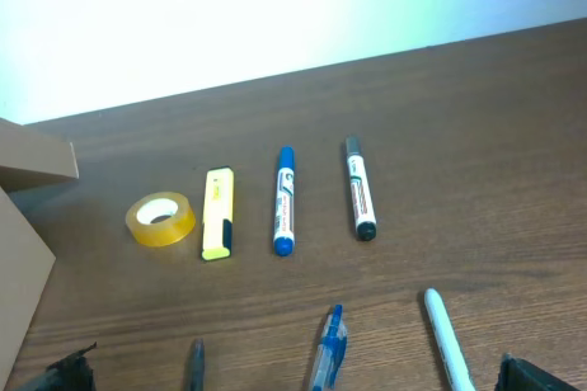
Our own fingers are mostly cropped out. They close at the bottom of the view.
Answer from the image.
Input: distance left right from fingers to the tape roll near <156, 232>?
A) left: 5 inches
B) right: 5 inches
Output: A
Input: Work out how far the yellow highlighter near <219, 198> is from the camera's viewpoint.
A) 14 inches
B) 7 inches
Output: A
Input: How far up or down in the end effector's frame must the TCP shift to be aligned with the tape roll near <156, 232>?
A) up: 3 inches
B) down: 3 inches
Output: B
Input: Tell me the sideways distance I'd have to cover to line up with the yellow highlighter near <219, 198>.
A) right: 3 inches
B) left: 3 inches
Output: B
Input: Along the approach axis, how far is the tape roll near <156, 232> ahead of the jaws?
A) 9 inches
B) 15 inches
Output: A
